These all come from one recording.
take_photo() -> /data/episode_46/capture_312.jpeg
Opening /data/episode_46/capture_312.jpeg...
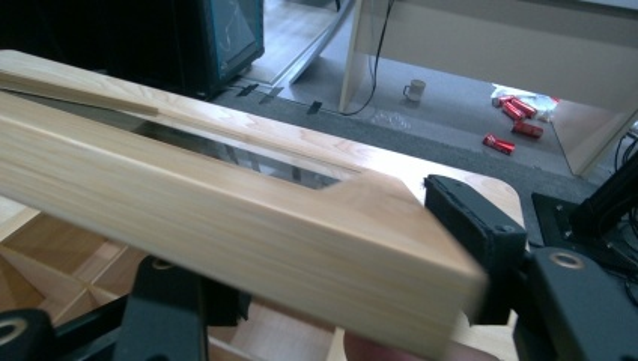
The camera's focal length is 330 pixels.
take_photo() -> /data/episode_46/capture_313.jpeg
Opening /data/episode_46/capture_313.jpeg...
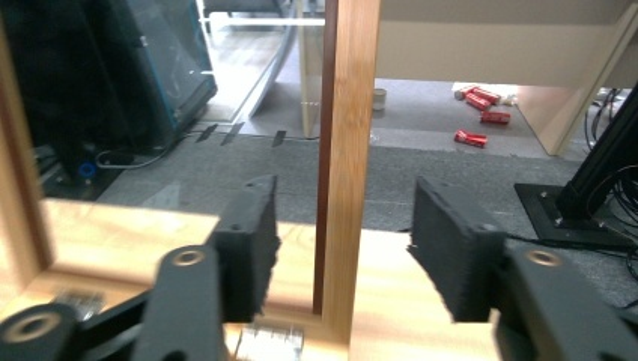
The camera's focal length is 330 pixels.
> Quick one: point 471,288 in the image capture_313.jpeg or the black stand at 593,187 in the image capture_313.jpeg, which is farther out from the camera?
the black stand at 593,187 in the image capture_313.jpeg
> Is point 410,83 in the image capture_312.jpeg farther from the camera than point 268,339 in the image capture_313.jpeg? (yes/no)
yes
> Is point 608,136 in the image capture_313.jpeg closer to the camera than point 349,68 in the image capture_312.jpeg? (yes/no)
yes
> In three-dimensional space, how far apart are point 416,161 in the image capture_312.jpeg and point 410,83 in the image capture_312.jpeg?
1.79 meters
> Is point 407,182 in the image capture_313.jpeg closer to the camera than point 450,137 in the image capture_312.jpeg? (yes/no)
yes
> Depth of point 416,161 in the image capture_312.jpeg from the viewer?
0.41 meters
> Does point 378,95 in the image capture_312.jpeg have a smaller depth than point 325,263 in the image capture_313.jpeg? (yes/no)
no
